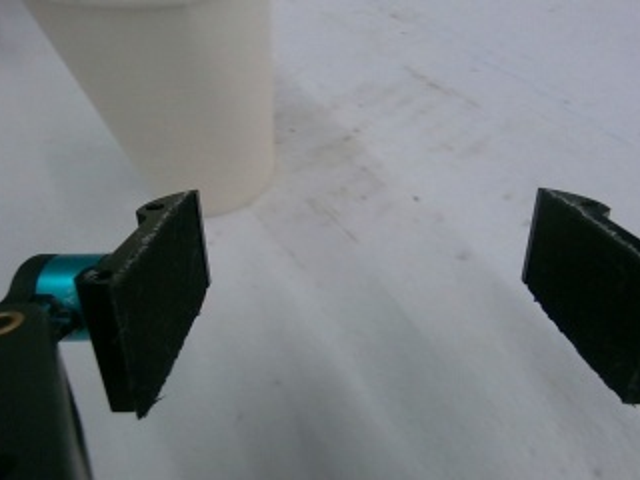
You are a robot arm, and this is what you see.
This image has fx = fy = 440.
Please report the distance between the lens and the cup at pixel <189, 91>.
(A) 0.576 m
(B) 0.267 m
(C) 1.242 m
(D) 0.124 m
(D)
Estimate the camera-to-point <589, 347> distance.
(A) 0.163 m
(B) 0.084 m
(B)
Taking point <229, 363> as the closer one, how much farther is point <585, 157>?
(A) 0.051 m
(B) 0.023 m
(A)
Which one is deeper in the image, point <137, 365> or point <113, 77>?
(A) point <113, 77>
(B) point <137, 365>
(A)
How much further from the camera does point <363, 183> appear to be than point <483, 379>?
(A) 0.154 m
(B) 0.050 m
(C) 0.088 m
(B)
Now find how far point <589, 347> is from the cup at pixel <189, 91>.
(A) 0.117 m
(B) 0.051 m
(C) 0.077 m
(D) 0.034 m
(A)
